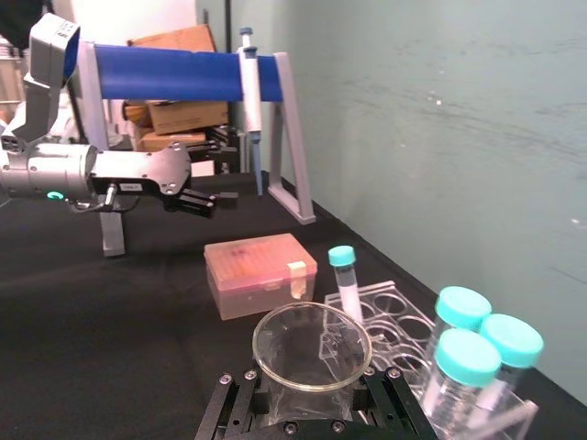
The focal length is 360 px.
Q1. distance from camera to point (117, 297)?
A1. 427 mm

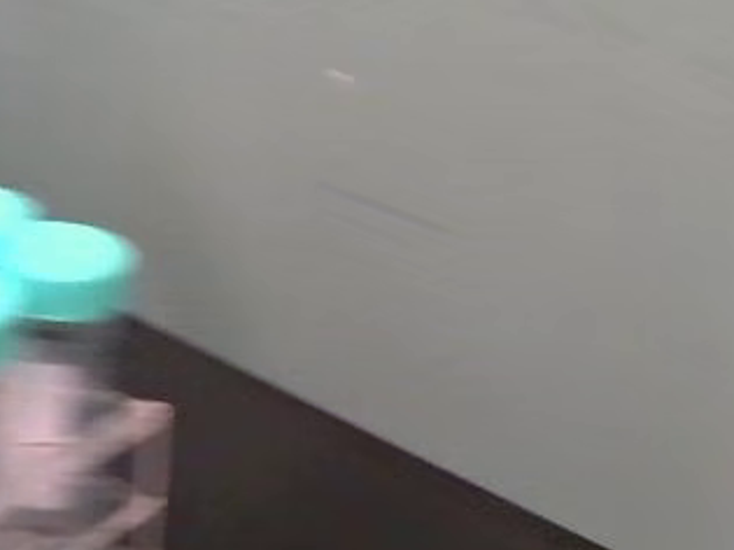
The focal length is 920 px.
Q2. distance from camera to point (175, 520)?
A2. 356 mm

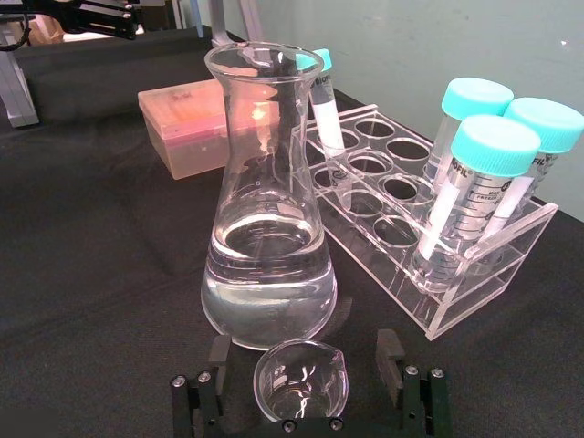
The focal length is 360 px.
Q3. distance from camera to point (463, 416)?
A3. 185 mm

